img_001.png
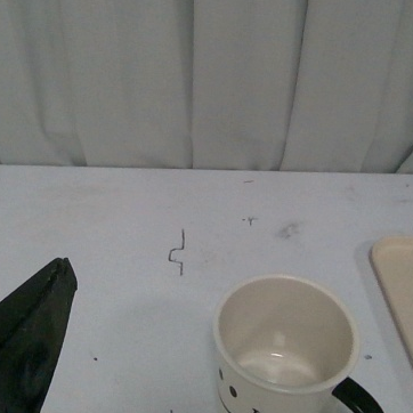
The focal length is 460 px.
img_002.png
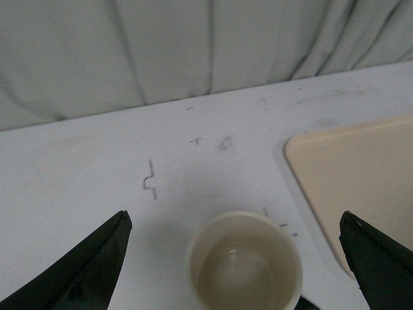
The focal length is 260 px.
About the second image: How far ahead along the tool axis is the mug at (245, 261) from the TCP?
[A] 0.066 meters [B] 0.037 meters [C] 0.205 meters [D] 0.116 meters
D
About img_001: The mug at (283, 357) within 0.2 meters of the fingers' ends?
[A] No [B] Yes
A
